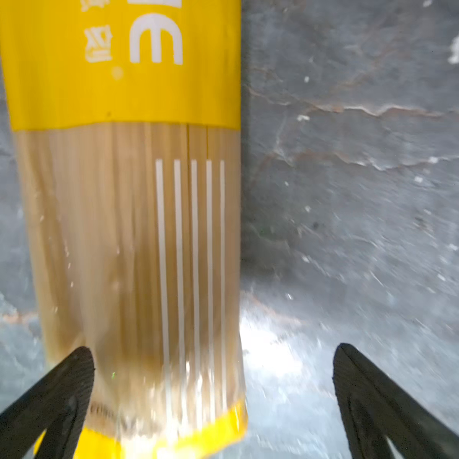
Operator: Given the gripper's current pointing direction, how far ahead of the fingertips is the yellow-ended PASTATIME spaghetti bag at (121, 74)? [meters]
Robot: 0.02
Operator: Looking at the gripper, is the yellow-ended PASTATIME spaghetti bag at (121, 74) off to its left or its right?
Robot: left
